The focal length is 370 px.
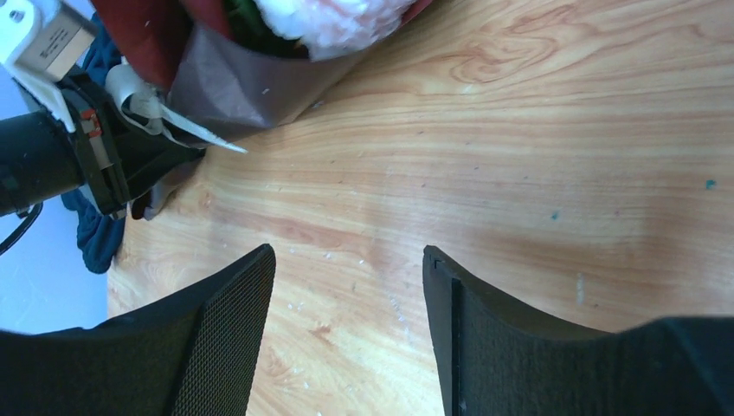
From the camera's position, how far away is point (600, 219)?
0.134m

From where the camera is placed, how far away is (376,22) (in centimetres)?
14.8

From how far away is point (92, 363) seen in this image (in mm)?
49

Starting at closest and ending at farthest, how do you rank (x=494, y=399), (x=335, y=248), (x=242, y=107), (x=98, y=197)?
(x=494, y=399)
(x=242, y=107)
(x=335, y=248)
(x=98, y=197)

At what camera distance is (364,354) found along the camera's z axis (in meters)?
0.217

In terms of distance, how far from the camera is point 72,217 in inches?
25.26

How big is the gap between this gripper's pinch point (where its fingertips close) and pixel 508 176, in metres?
0.075

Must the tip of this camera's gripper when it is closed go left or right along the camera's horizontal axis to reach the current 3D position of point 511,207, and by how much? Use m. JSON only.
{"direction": "right", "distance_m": 0.068}

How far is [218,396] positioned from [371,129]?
155 millimetres

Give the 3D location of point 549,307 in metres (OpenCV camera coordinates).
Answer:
(0.073, 0.040, 0.146)

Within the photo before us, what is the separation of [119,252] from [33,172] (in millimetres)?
416

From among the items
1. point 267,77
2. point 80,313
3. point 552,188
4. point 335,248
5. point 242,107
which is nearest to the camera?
point 552,188

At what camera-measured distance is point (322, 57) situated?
0.549 ft

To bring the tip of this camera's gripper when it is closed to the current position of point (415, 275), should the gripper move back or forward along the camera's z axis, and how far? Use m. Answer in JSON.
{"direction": "forward", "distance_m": 0.042}

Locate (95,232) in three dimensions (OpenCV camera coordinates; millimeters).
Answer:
(-420, 42, 577)

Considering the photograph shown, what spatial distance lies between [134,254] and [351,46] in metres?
0.521

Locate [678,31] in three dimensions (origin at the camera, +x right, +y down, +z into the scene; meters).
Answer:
(0.101, -0.056, 0.118)

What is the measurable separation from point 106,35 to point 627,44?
598 millimetres

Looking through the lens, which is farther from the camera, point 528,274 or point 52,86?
point 52,86

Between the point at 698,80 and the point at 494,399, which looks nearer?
the point at 494,399

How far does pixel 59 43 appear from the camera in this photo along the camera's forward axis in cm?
20.8

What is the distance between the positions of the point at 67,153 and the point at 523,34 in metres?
0.283

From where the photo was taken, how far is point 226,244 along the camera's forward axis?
0.336 meters

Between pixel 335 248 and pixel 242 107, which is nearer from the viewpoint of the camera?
pixel 242 107

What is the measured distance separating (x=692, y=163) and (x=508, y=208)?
0.061 meters

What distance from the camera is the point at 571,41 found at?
13.9 centimetres

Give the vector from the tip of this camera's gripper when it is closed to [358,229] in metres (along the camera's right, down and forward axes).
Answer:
(0.003, -0.006, 0.069)
